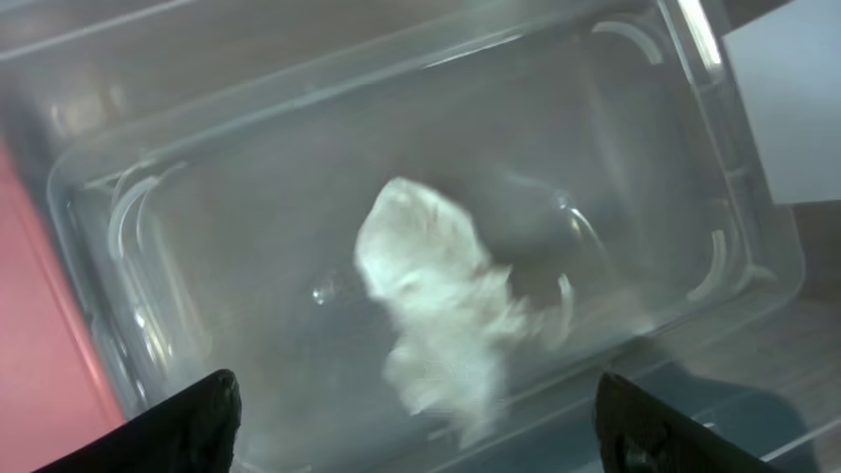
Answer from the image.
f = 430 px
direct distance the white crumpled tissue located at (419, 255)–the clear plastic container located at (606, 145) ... 0.107m
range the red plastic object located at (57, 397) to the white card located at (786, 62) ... 0.330m
